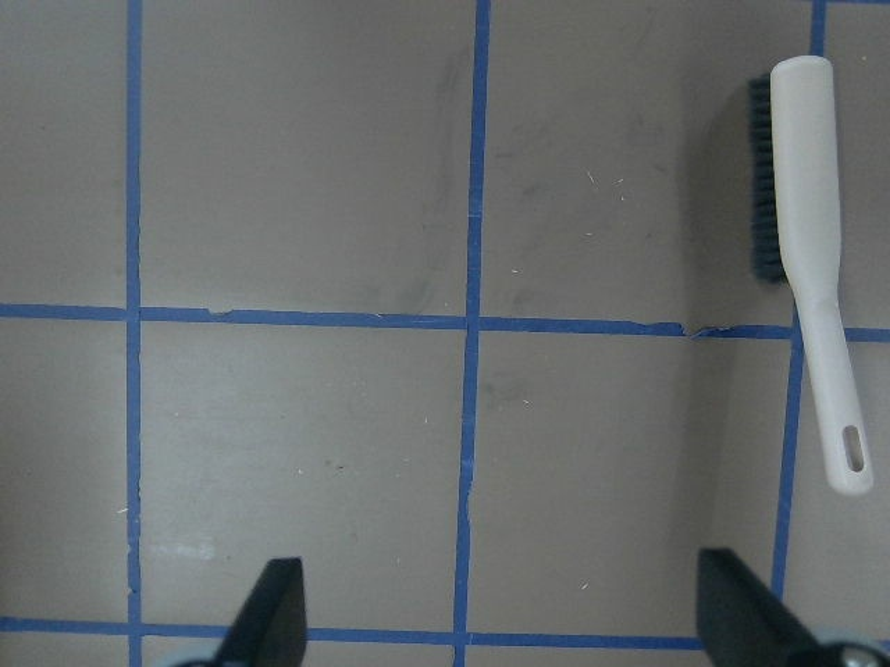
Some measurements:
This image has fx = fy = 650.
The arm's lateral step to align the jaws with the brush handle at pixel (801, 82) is 0.208 metres right.
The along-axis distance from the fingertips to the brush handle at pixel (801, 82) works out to 0.266 metres.
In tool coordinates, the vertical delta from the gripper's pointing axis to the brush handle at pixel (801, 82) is 0.190 metres up.
